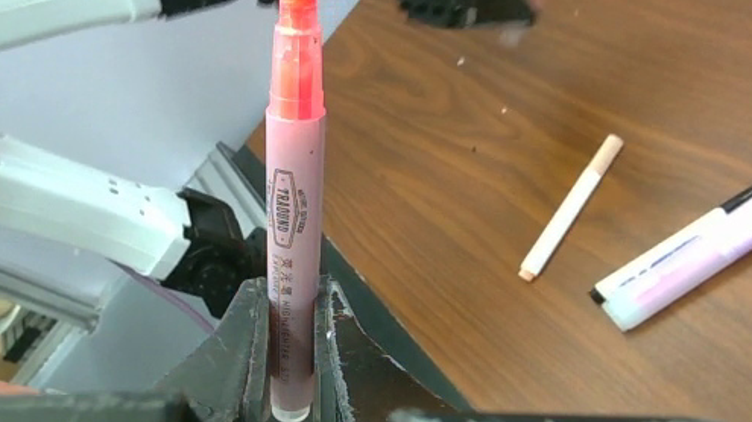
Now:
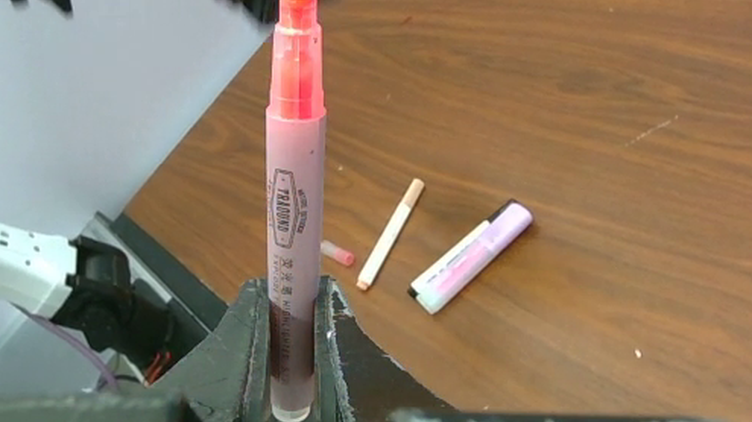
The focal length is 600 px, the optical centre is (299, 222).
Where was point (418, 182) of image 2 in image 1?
[615, 140]
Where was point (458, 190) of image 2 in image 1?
[675, 156]
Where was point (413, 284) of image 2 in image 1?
[599, 286]
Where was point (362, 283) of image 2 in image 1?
[526, 272]
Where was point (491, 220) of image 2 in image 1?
[728, 209]
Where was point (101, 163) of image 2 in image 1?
[222, 89]
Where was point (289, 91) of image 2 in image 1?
moved
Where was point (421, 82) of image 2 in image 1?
out of view
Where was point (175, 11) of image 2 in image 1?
out of view
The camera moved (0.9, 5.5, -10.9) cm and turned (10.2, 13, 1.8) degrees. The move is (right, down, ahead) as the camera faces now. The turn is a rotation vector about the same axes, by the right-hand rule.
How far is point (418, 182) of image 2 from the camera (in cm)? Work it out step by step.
Match in image 1: (615, 140)
Lens distortion: small
Without the rotation = (615, 140) rotated by (-10.2, -13, -1.8) degrees = (454, 243)
Shift in y = 243 - 182 = 61 px
Pixels from centre = 243 - 222 = 21 px
Depth = (focal length × move down - pixels from centre × move ahead) / shift = (600 × 5.5 - 21 × (-10.9)) / 61 = (3300 - (-228.9)) / 61 = 3528.9 / 61 = 57.9 cm
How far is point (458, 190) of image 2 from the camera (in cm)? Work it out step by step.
Match in image 1: (675, 156)
Lens distortion: small
Without the rotation = (675, 156) rotated by (-10.2, -13, -1.8) degrees = (505, 256)
Shift in y = 256 - 190 = 66 px
Pixels from centre = 256 - 222 = 34 px
Depth = (focal length × move down - pixels from centre × move ahead) / shift = (600 × 5.5 - 34 × (-10.9)) / 66 = (3300 - (-370.6)) / 66 = 3670.6 / 66 = 55.6 cm
